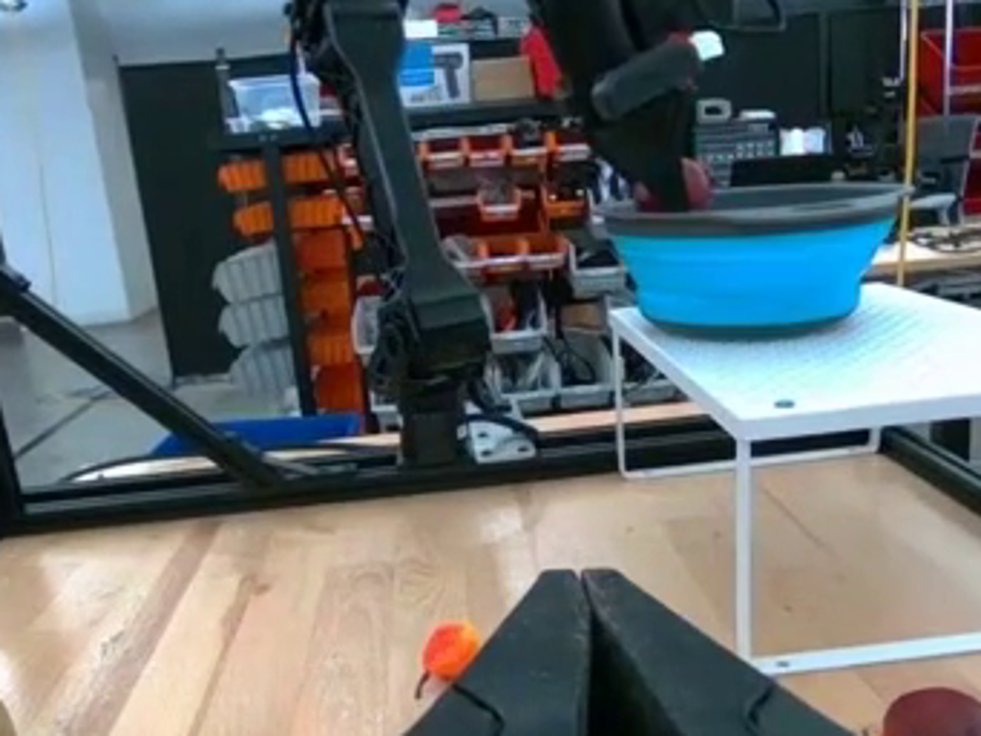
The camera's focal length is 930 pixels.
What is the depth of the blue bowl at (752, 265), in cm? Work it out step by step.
Real span ≈ 14.7 cm
Edges: (622, 257), (873, 257)
Span in the image = 873 - 622 = 251 px
Depth = focal length × real span / span in the image = 930 × 14.7 / 251 = 54.5 cm
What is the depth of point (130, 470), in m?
0.840
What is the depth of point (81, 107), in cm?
486.0
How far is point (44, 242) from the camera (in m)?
4.982
